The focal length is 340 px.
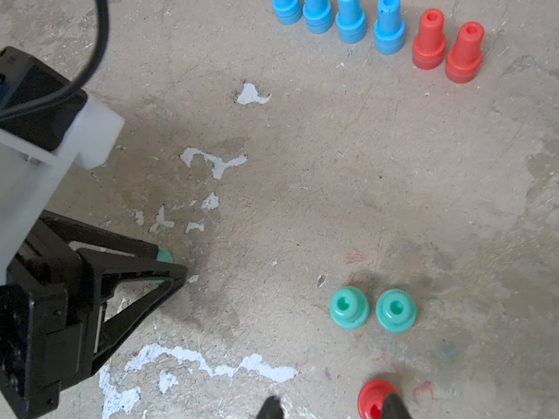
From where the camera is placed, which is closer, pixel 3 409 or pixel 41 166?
pixel 41 166

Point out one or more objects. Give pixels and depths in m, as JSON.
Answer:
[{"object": "red stamp", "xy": [372, 397], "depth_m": 0.185}]

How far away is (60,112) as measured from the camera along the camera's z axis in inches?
6.67

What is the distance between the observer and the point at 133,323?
0.227 meters

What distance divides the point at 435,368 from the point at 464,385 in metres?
0.019

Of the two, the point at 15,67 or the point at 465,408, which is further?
the point at 465,408

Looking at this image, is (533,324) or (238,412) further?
(238,412)

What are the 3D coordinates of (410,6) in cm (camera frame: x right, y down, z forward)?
(11.9, -16.9, 29.9)

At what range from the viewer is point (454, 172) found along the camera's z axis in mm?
242

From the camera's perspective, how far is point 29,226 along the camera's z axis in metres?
0.173

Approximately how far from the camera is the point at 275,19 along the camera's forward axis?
1.112 feet

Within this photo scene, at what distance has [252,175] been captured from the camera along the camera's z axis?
29.2cm

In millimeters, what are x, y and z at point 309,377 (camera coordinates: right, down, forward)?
(21, 105, 230)

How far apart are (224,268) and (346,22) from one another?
21.4 centimetres

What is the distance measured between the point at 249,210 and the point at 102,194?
0.139 metres

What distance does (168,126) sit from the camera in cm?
33.3

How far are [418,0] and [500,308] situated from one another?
0.255 metres

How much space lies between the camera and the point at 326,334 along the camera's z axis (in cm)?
23.5
